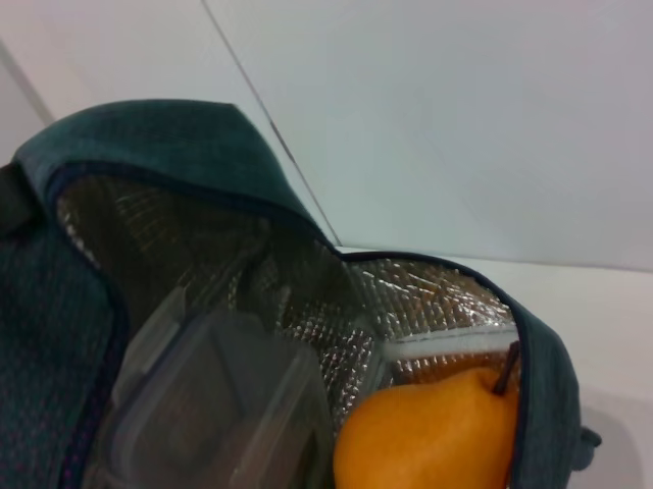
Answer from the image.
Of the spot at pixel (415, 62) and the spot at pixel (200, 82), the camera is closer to the spot at pixel (415, 62).
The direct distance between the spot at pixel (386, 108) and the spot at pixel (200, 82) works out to 248 mm.
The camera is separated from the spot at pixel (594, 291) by 426 mm.
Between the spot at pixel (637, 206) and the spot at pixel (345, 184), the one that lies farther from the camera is the spot at pixel (345, 184).
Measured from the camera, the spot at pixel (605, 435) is 341 mm away.
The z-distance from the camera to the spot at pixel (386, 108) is 449 mm.
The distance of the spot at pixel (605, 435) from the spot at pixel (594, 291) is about 115 mm.
